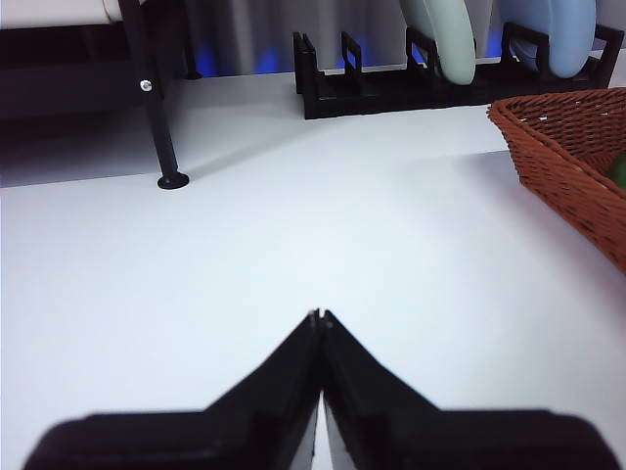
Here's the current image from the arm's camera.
Ranking pixel (510, 213) and pixel (557, 396) by depth, the farther comes out as pixel (510, 213).
Ranking pixel (424, 247) and pixel (23, 203) by depth, the farther comes out as pixel (23, 203).
Ranking pixel (235, 281) and pixel (312, 192) by depth, the farther comes out as pixel (312, 192).
Measured in 3D, the distance from pixel (557, 396) to pixel (424, 247) is 5.3 in.
Between pixel (510, 213) and pixel (312, 192), the distance is 6.6 in.
Along the camera's viewing axis, pixel (432, 290) is 11.5 in out.
